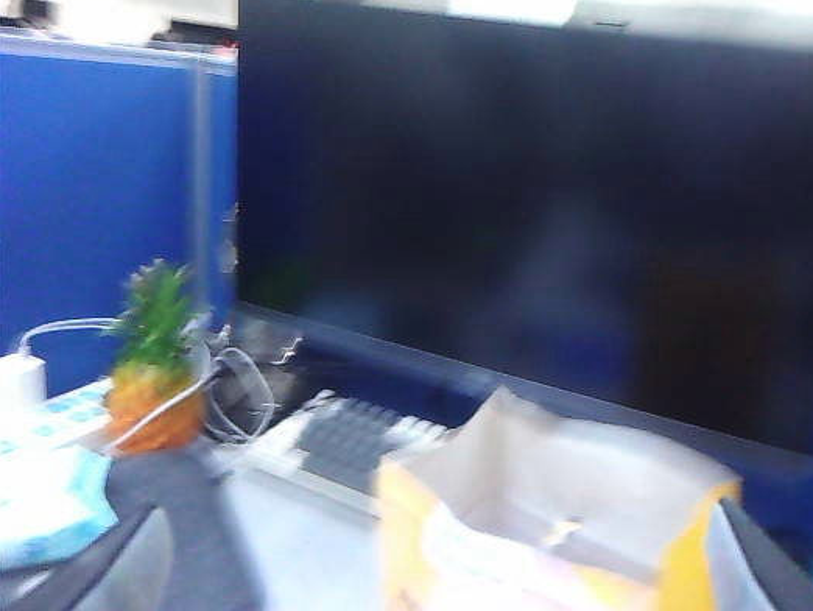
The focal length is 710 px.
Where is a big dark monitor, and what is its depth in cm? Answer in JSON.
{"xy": [544, 237], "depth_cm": 64.6}
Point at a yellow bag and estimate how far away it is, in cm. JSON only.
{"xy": [544, 519], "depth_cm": 41.3}
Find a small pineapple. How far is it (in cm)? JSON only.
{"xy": [150, 384], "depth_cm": 77.1}
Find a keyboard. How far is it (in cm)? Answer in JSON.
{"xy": [346, 441], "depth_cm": 80.8}
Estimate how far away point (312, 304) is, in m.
0.77
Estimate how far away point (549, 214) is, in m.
0.64
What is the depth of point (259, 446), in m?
0.81
